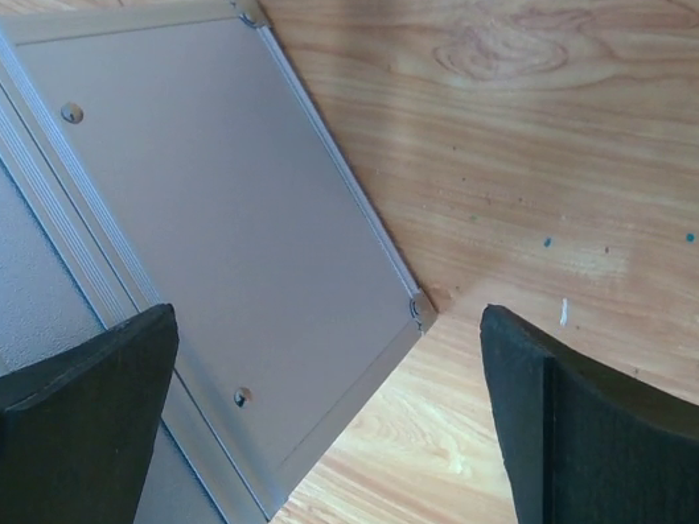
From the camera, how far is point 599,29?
0.171 metres

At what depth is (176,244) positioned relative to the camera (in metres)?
0.167

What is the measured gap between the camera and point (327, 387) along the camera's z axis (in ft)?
0.622

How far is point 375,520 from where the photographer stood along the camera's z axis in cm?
33.4

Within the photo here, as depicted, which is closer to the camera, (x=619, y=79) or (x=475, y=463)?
(x=619, y=79)

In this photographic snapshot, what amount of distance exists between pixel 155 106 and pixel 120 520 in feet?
0.391

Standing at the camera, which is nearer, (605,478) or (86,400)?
(605,478)

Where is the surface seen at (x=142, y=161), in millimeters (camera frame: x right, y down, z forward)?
(-61, -30, 167)

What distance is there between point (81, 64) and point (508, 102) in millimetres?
137

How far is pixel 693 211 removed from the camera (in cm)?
17.9

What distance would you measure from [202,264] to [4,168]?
0.058m

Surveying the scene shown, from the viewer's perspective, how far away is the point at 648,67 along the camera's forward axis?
16.8cm

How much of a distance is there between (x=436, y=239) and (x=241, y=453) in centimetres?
11.7

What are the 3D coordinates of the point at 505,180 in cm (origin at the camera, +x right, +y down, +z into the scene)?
(5.7, -3.0, 20.7)

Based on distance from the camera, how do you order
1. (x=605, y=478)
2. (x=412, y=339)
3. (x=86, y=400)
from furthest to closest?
1. (x=412, y=339)
2. (x=86, y=400)
3. (x=605, y=478)

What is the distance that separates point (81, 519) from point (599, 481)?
3.29 inches

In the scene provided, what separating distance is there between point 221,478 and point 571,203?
0.472 feet

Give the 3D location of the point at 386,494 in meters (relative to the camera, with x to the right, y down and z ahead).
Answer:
(0.021, 0.129, 0.319)

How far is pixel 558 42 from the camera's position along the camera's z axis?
0.178 metres

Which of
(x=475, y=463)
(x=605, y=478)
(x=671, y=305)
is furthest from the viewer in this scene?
(x=475, y=463)

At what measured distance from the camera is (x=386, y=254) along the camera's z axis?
237 millimetres

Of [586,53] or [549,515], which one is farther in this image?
[586,53]

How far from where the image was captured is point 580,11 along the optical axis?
17.1 cm
